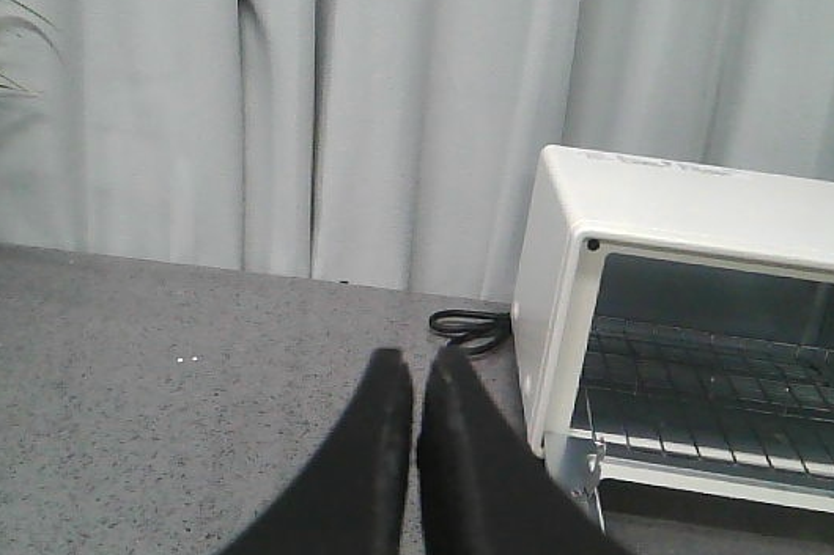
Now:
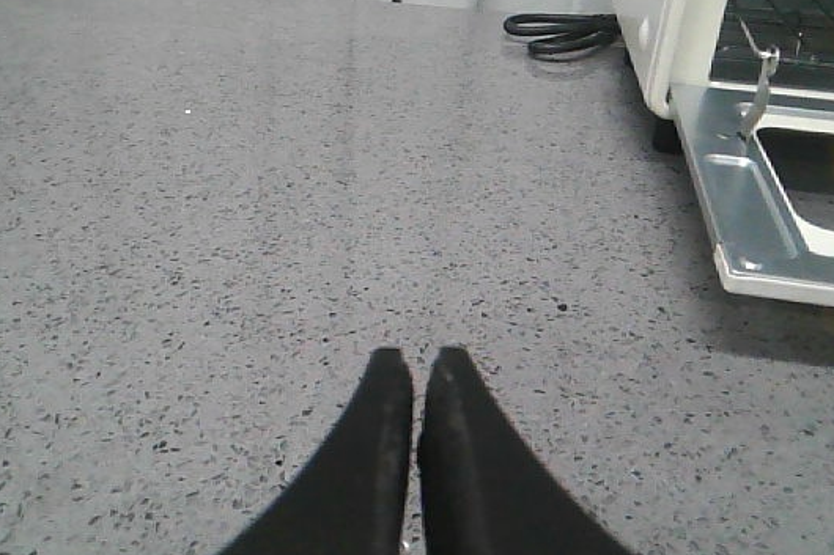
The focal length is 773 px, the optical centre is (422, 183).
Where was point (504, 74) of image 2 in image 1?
hidden
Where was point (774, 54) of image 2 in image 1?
[603, 445]
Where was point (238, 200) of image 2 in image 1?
hidden
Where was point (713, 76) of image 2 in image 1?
[572, 426]
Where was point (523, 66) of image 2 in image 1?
hidden
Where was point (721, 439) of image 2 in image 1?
out of view
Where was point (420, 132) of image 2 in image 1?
hidden
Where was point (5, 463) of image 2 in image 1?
out of view
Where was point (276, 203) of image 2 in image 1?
hidden
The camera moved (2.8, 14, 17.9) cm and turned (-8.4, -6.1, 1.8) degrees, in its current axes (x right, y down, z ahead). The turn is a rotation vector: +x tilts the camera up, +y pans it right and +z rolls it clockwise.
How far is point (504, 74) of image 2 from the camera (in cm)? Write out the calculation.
Match in image 1: hidden, so can't triangulate
Depth ≈ 51.2 cm
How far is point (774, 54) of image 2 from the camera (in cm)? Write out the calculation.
Match in image 1: (603, 445)
Lens distortion: small
Corrected for the turn = (603, 445) rotated by (8.4, 6.1, -1.8) degrees = (690, 323)
Disparity in y = 323 - 54 = 269 px
Pixels from centre = 323 - 183 = 140 px
Depth = (focal length · move down - pixels from centre · move ahead) / disparity = (773 · 14 - 140 · 17.9) / 269 = (10822 - 2506) / 269 = 8316 / 269 = 30.9 cm
